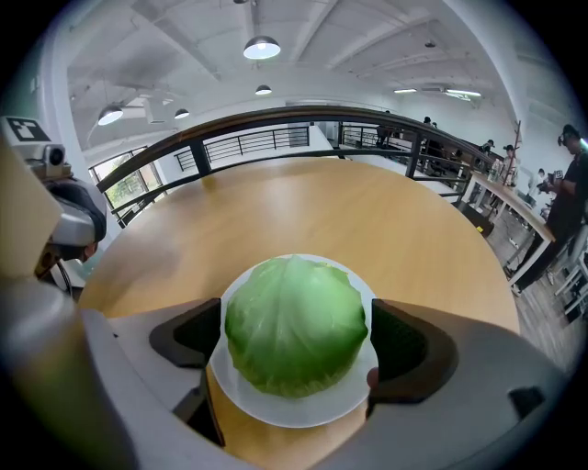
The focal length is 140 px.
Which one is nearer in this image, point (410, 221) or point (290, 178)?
point (410, 221)

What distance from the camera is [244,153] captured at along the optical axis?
18.349ft

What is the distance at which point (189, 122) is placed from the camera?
3943 mm

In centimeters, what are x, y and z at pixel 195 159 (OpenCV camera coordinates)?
(-46.8, -34.4, 53.8)

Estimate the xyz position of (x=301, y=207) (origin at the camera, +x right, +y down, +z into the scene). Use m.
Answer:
(0.017, -0.043, 0.258)

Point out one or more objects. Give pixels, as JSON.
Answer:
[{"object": "dark railing", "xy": [275, 124]}, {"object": "dish", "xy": [295, 409]}, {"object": "cabbage", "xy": [295, 321]}]

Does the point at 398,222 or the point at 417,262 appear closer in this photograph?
the point at 417,262

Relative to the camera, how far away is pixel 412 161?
2.456 feet

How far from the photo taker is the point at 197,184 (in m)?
0.476

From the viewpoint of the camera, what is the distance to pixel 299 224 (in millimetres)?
220

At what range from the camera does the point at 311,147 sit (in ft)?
18.772

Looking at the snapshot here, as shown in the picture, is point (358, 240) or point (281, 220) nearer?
point (358, 240)

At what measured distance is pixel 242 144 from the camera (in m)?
5.170

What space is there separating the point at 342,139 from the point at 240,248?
7.677 metres

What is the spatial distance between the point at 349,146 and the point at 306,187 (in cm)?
721.3

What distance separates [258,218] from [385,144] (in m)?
5.931

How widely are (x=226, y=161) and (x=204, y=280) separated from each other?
6.237 metres

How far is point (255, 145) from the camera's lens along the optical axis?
5383 millimetres
